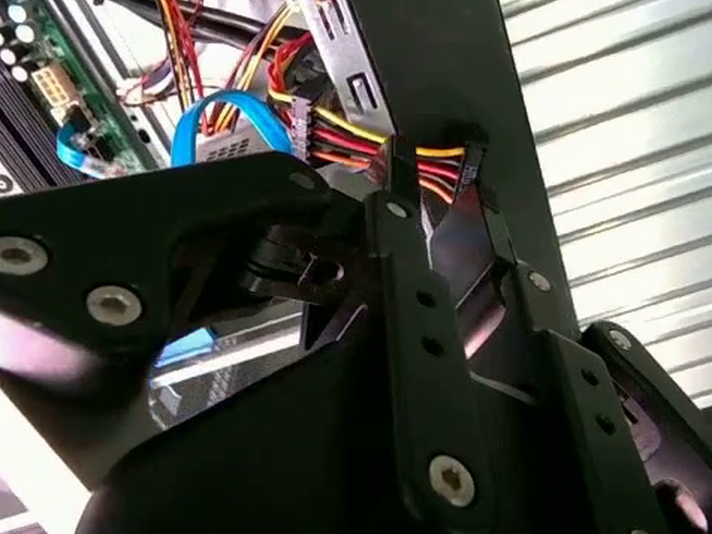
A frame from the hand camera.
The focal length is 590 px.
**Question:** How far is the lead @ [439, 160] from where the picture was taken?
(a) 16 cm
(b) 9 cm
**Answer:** a

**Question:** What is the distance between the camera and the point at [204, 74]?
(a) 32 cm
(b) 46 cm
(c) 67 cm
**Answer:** a

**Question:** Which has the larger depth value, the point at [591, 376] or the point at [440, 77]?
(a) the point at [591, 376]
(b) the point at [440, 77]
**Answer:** b

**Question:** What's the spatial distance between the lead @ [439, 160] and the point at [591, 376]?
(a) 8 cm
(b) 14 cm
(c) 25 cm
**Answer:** a

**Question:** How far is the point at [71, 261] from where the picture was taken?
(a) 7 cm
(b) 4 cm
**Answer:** a

